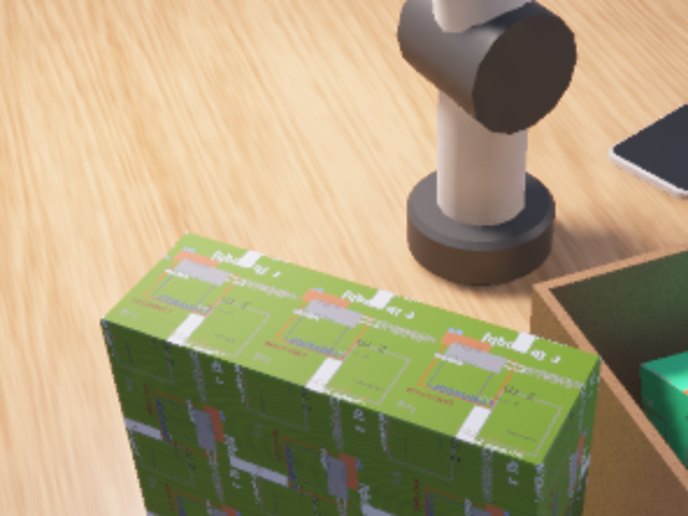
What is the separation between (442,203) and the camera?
2.621 ft

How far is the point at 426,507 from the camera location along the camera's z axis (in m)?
0.430

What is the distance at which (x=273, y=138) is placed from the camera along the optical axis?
0.941 meters

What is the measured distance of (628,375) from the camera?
58.3 cm
